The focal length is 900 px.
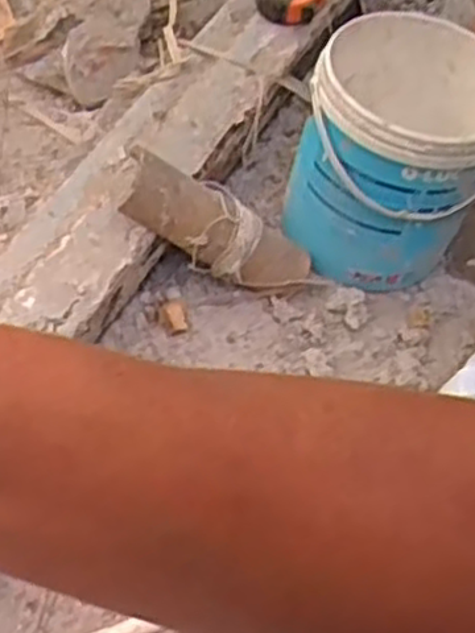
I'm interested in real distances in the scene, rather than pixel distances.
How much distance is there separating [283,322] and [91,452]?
67.8cm

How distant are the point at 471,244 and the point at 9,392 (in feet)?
2.76

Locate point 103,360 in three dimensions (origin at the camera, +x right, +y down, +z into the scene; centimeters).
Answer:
(-2.7, 0.9, 18.3)

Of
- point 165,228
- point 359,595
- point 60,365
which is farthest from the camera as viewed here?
point 165,228

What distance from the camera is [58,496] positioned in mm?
174

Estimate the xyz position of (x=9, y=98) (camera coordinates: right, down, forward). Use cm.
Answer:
(-25.0, -23.9, 99.0)

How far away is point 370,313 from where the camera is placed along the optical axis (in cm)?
86.3

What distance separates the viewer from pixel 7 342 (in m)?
0.17

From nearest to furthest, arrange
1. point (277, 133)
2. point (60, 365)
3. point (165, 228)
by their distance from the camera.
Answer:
point (60, 365)
point (165, 228)
point (277, 133)

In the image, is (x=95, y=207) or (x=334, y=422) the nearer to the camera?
(x=334, y=422)

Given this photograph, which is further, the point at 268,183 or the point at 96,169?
the point at 268,183

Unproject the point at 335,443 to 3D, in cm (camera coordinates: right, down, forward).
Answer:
(2.2, 2.9, 20.5)

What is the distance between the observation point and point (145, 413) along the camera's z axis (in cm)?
18.0

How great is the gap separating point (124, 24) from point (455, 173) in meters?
0.45

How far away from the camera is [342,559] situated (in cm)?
19.9

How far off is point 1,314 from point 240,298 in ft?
0.76

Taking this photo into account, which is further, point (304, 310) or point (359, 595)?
point (304, 310)

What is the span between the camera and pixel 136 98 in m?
0.93

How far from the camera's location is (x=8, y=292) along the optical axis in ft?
2.48

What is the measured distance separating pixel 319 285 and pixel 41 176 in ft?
1.02

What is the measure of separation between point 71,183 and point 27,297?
0.468ft

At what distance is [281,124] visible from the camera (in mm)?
1016

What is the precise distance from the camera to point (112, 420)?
17.5 cm
